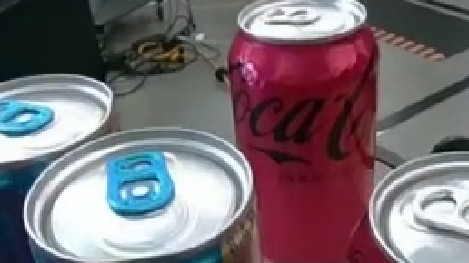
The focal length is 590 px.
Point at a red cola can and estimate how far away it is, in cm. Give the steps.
Position in the image: (304, 127)
Edge pixels: (236, 137), (376, 135)
Apparent size = sqrt((376 - 236)^2 + (137 - 135)^2) = 140 px
Actual size ≈ 6.1 cm
Depth = focal length * actual size / apparent size = 590 * 6.1 / 140 = 25.7 cm
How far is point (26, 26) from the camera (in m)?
2.11
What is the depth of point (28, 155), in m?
0.15
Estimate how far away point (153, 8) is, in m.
3.49
